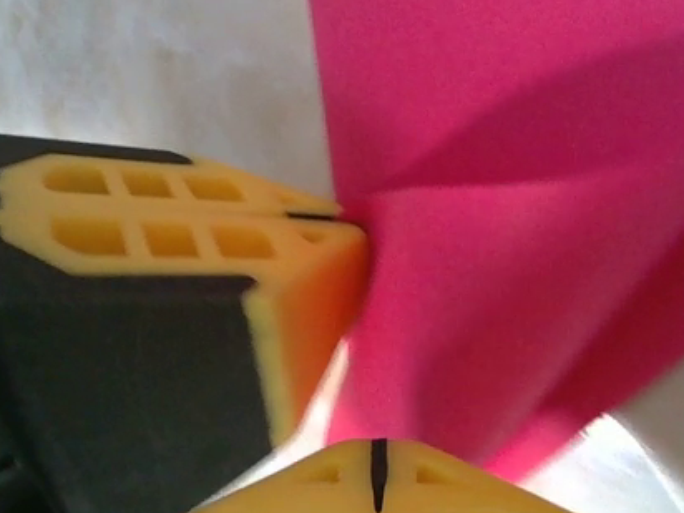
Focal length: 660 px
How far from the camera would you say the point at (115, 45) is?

Maybe 19.6cm.

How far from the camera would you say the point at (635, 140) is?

Maybe 9.0cm.

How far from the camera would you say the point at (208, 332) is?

Maybe 9.5cm.

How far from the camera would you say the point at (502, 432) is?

Maybe 11.5cm.

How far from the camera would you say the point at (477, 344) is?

Maybe 11.6cm.

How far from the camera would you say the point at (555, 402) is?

Maybe 10.7cm.

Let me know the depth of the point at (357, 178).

The depth is 13.2cm.

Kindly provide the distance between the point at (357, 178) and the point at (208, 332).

Around 5.0cm, point to point.

